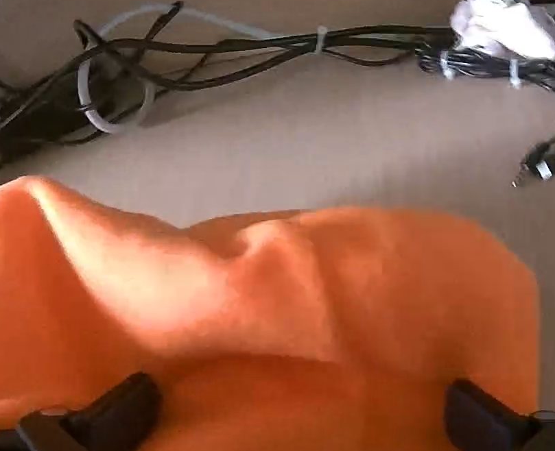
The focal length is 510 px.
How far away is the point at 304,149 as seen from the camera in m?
0.30

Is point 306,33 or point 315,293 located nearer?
point 315,293

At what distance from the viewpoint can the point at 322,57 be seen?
0.38 metres

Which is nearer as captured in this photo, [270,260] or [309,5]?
[270,260]

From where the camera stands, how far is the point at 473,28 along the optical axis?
0.31 m

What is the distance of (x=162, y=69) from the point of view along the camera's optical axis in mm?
412

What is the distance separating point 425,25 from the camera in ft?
1.23

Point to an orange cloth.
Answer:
(225, 323)

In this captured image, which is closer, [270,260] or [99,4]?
[270,260]

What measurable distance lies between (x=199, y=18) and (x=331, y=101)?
141 millimetres

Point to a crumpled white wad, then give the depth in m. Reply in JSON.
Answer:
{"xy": [503, 22], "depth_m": 0.287}

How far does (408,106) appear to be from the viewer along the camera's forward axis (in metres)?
0.31

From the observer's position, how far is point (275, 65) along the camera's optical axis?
15.06 inches

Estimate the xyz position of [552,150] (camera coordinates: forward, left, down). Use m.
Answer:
(0.243, -0.146, -0.043)

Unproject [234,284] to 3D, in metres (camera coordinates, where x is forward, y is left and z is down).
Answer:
(0.111, 0.009, 0.013)

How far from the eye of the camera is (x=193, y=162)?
31.8cm

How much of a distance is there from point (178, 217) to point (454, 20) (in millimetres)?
231

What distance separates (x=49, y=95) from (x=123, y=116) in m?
0.09

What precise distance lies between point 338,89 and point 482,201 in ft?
0.49
